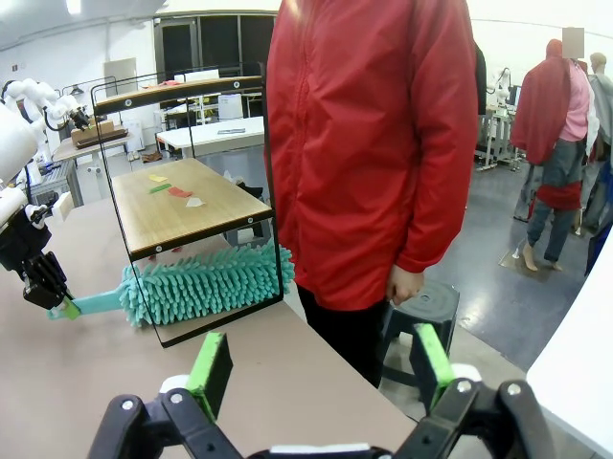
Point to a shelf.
(x=206, y=215)
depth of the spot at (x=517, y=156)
424.1 cm.
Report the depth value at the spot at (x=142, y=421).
8.4 cm.
